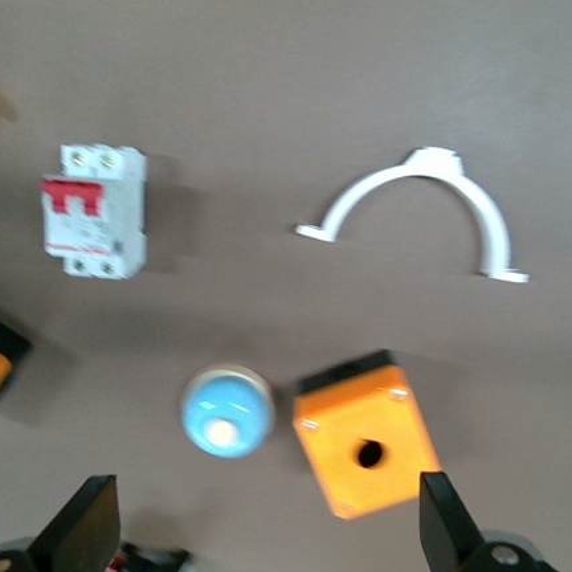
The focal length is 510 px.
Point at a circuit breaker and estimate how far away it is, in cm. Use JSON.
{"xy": [94, 200], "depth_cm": 28.0}
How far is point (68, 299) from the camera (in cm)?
36.6
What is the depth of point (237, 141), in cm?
33.5
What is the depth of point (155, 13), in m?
0.316
